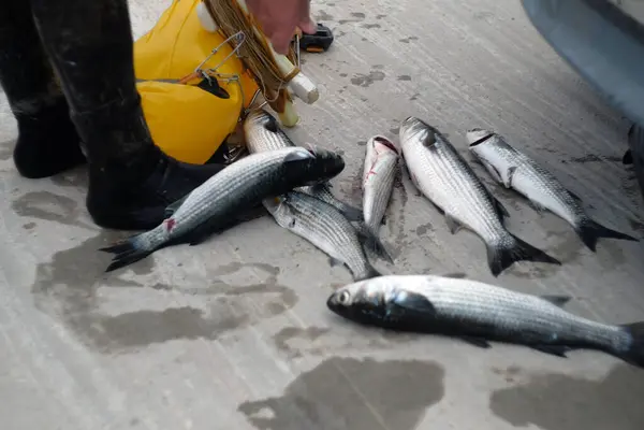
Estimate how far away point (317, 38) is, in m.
3.861
